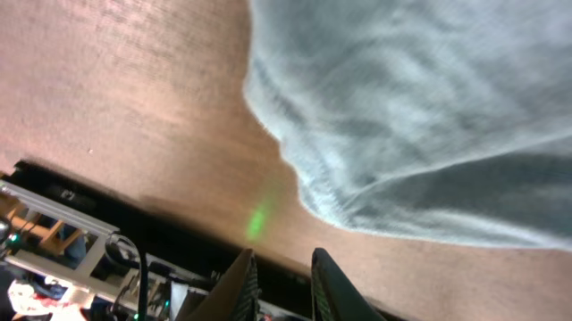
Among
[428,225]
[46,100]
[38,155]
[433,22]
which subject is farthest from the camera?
[38,155]

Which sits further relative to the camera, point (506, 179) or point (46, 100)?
point (46, 100)

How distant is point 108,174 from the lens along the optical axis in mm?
197

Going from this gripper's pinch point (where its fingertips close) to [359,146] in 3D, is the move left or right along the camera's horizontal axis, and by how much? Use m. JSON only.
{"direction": "right", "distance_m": 0.026}

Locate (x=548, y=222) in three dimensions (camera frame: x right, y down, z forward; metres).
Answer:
(0.091, 0.021, 0.100)

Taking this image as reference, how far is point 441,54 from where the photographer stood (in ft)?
0.231

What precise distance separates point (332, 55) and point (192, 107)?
0.207ft

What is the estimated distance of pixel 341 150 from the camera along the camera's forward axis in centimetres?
10.5

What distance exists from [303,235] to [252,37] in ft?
0.422

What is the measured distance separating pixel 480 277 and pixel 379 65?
0.466 ft

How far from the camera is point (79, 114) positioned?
0.147 metres

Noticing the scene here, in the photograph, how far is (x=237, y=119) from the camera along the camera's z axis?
114 millimetres

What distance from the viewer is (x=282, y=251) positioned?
0.696 feet

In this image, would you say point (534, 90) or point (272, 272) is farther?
point (272, 272)

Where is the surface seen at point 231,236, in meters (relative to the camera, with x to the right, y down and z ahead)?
(-0.042, 0.058, 0.220)

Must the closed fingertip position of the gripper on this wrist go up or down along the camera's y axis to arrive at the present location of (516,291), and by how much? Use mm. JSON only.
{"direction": "down", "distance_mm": 36}

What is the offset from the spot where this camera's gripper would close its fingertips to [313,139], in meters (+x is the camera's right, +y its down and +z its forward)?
(0.010, -0.041, 0.010)

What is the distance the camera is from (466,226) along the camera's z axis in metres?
0.113

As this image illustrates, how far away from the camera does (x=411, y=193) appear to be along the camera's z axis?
11.2 centimetres

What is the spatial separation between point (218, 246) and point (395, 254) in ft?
0.487

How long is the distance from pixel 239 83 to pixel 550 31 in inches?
3.19

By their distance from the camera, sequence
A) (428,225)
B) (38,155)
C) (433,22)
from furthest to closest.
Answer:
(38,155) → (428,225) → (433,22)

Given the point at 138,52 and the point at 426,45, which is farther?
the point at 138,52

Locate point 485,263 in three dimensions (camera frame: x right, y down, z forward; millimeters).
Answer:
(98, 51, 141)

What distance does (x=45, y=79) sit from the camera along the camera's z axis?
132mm

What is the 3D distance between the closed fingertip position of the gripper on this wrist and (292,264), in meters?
0.142

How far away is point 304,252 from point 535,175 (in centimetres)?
14.3
